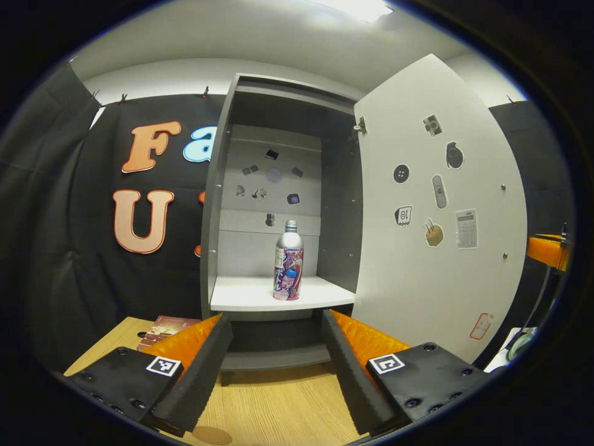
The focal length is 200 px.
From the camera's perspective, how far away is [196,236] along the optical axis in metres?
0.750

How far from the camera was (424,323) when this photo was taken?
26.1 centimetres

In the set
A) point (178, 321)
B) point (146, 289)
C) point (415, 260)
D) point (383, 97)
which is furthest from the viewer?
point (146, 289)

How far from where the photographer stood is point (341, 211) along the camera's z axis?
59.9 centimetres

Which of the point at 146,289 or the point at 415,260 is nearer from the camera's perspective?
the point at 415,260

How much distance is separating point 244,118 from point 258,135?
0.109m

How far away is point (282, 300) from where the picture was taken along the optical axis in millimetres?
415

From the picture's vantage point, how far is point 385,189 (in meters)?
0.407

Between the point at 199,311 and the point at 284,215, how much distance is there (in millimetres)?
616

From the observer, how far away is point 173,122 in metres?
0.747

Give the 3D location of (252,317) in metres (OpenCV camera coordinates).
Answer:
(-0.147, 0.378, 0.611)

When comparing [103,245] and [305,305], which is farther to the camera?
[103,245]

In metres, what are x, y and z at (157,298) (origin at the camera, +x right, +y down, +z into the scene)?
(-0.619, 0.395, 0.670)

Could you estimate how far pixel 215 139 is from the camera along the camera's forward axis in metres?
0.353

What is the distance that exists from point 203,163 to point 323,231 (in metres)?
0.625

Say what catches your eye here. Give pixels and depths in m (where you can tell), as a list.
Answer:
- silver bottle (288,263): 0.427 m
- cabinet door (436,229)
- grey cabinet (216,204)
- wooden table (275,402)
- round brown coaster (210,435)

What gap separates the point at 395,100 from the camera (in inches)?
13.62

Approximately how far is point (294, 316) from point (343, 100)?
857 millimetres
